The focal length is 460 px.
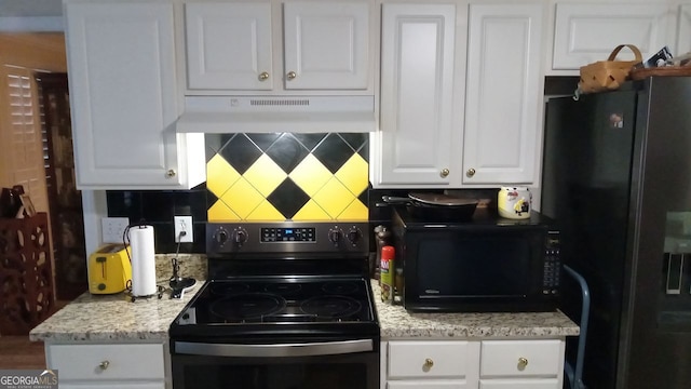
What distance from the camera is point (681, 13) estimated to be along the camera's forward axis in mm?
1762

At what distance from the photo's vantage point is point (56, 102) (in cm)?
375

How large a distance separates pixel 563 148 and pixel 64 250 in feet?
13.2

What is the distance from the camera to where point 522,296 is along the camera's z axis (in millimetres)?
1746

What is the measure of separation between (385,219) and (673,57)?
4.17 feet

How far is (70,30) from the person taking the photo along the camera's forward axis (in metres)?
1.70

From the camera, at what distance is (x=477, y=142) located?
1793mm

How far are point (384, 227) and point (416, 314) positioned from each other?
0.48 m

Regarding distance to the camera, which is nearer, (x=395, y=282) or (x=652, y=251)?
(x=652, y=251)

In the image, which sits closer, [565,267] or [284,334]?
[284,334]

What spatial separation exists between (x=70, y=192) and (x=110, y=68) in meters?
2.66

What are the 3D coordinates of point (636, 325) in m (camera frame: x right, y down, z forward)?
(0.98, 0.44, 1.55)

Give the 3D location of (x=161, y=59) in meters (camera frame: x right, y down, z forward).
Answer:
(-0.69, -0.50, 1.72)

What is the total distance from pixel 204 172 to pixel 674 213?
1.82m

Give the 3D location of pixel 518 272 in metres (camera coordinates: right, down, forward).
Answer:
(0.66, 0.30, 1.75)

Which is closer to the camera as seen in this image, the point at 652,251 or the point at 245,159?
the point at 652,251

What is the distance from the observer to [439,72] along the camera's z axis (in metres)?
1.74

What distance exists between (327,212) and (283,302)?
18.9 inches

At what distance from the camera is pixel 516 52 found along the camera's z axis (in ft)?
5.70

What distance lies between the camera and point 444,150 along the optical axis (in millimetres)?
1795

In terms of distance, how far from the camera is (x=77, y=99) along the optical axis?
174cm
